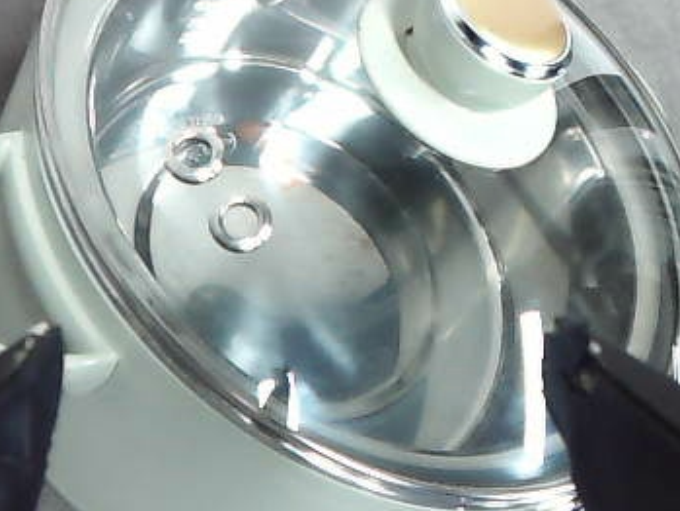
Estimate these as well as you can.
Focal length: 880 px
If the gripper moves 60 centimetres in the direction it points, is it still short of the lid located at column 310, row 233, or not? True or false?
false
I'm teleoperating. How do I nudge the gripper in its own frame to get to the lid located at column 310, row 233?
right 0.2 centimetres, down 9.6 centimetres and forward 25.5 centimetres
